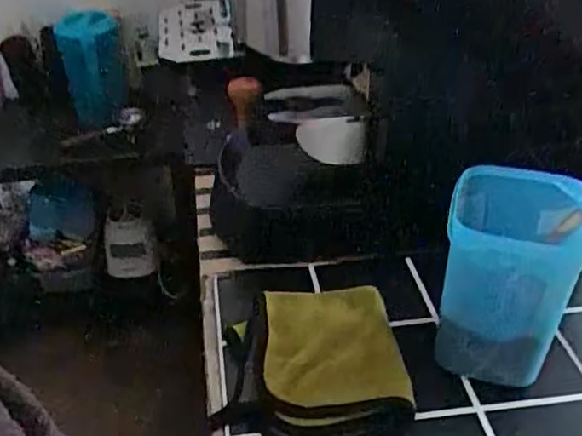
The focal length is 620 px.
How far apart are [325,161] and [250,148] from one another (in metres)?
0.098

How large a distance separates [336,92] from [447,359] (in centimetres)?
30.1

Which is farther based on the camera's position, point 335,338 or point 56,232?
point 56,232

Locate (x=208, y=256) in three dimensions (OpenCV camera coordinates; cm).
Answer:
(-8.9, 4.2, 66.1)

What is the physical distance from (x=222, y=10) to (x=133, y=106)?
62.5cm

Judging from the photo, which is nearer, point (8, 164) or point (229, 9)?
point (229, 9)

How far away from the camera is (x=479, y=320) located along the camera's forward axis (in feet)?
1.633

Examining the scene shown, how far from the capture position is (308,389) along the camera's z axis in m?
0.486

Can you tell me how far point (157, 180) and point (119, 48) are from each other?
0.347 m

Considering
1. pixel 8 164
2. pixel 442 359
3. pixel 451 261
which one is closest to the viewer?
pixel 451 261

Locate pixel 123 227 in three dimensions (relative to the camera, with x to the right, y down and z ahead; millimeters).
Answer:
(-496, 29, 1801)

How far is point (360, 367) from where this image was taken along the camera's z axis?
500 millimetres

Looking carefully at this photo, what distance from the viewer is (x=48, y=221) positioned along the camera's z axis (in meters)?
1.797

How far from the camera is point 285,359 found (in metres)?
0.505

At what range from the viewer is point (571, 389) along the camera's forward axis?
502 millimetres

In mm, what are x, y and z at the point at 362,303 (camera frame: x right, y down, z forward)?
(64, 77, 556)

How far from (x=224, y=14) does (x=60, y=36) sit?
29.65 inches

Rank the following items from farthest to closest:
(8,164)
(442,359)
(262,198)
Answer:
(8,164)
(262,198)
(442,359)

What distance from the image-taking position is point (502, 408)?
49.0 centimetres

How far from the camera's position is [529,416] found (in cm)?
48.5

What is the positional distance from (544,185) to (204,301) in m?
0.320

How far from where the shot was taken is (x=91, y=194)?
1.783 metres

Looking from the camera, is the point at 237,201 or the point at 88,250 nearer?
the point at 237,201
